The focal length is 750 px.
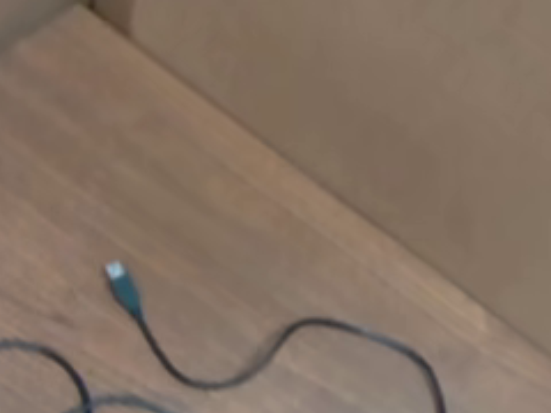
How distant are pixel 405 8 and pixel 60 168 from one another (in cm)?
32.0

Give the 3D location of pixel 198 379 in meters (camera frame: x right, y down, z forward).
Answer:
(-0.060, 0.139, 0.603)

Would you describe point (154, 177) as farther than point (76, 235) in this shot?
Yes

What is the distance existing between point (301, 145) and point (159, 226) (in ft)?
0.508

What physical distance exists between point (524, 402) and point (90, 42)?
20.97 inches

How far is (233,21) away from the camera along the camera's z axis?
0.680m

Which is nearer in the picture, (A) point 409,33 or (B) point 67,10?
(A) point 409,33

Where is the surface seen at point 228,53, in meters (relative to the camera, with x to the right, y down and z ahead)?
(-0.038, -0.136, 0.708)

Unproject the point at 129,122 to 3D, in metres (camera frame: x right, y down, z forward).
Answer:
(-0.128, -0.074, 0.722)

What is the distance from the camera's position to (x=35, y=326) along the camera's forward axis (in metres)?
0.596

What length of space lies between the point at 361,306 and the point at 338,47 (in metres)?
0.228

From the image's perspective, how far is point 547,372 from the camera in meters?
0.688

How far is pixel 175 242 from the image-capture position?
0.667 meters

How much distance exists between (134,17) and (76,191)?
18.8cm

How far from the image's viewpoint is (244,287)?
0.659 meters

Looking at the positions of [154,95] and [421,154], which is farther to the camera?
[154,95]

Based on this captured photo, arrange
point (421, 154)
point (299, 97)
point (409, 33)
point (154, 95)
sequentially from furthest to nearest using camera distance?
point (154, 95) > point (299, 97) > point (421, 154) > point (409, 33)

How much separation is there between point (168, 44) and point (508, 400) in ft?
1.519

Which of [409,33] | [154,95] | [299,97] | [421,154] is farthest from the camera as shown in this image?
[154,95]

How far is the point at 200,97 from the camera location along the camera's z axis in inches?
29.90

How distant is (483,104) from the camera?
22.55 inches

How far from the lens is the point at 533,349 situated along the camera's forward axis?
698 mm

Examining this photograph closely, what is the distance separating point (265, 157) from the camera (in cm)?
74.1
